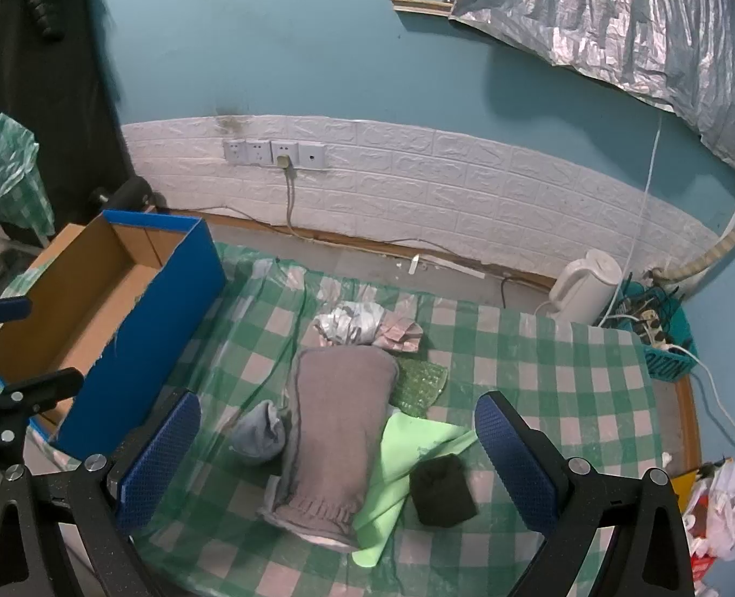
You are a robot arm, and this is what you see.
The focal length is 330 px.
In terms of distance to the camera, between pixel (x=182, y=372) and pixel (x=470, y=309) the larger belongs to pixel (x=470, y=309).
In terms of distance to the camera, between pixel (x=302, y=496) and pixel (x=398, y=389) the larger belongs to pixel (x=398, y=389).
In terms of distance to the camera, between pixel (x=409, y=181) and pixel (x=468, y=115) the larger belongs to pixel (x=409, y=181).
